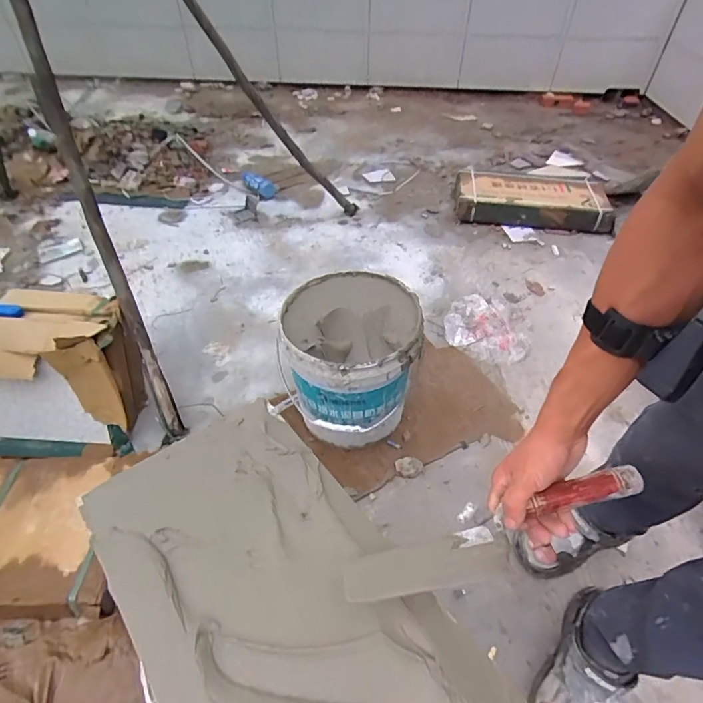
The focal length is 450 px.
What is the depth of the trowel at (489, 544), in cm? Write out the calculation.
Edges: (346, 597), (644, 485)
Actual size ≈ 36.2 cm
Size in pixels = √((644 - 346)² + (597 - 485)²) = 318 px
Depth = focal length × actual size / size in pixels = 450 × 36.2 / 318 = 51.2 cm
